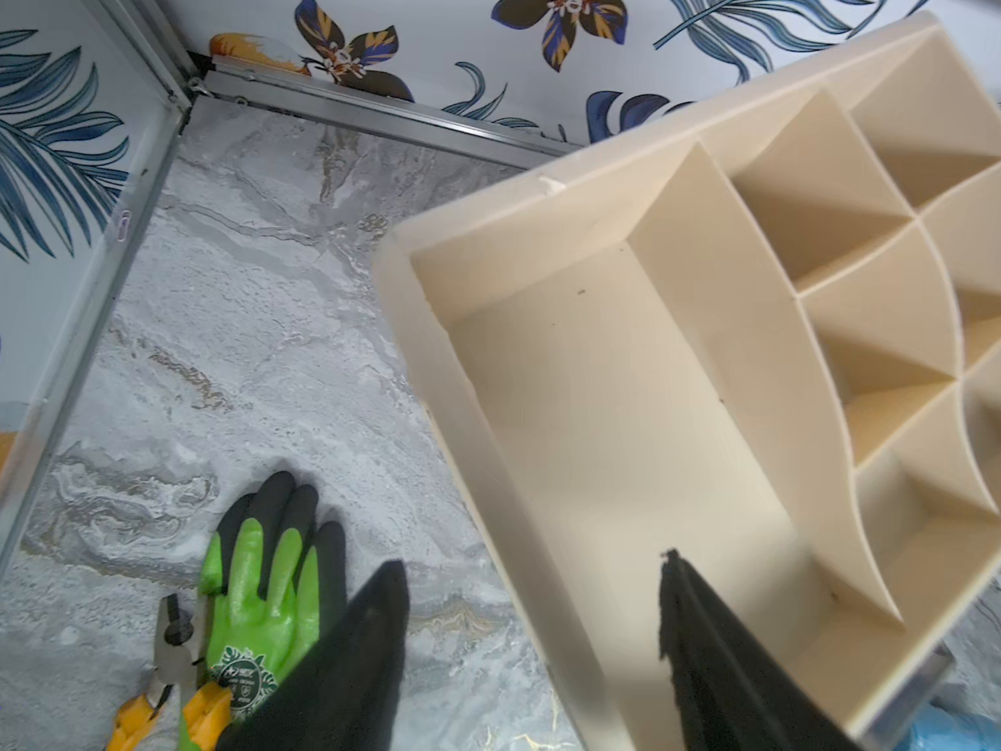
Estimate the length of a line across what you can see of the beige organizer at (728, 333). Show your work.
Actual size ≈ 16.1 cm
Edge pixels: (663, 118), (894, 689)
Apparent size = √((894 − 663)² + (689 − 118)²) = 616 px
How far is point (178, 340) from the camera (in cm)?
33.7
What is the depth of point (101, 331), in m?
0.329
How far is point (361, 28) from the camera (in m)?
0.387
